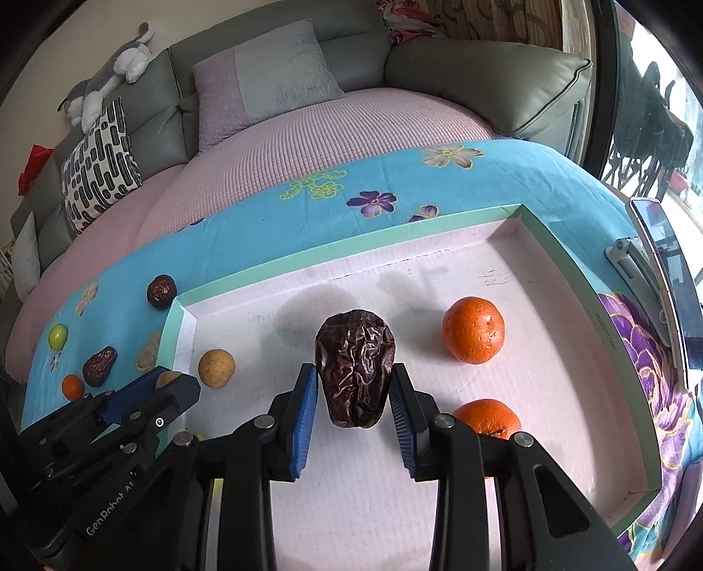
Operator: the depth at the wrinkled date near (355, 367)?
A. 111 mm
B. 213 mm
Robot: A.
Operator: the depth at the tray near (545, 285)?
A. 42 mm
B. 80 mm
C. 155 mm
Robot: C.
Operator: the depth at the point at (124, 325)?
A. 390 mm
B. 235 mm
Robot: B.
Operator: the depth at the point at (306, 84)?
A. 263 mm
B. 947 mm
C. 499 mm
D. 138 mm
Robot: C.
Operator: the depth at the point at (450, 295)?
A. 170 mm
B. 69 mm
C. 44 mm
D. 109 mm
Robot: A.
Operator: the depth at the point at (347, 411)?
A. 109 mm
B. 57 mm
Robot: A.
